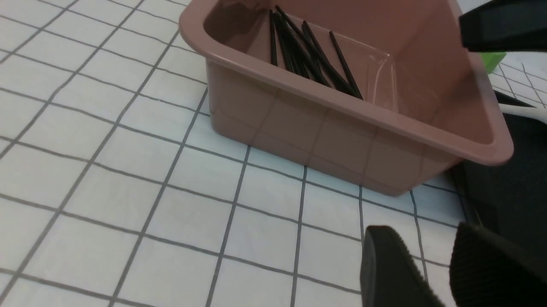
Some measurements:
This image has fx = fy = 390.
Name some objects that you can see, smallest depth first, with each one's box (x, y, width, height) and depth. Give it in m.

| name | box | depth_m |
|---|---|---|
| brown plastic bin | [179, 0, 334, 195] | 0.356 |
| black tray | [459, 93, 88, 166] | 0.364 |
| black stick | [275, 6, 82, 91] | 0.387 |
| black stick | [273, 13, 21, 60] | 0.404 |
| black stick | [275, 14, 56, 73] | 0.425 |
| white plastic utensil | [499, 104, 48, 21] | 0.449 |
| green object | [481, 52, 25, 22] | 0.509 |

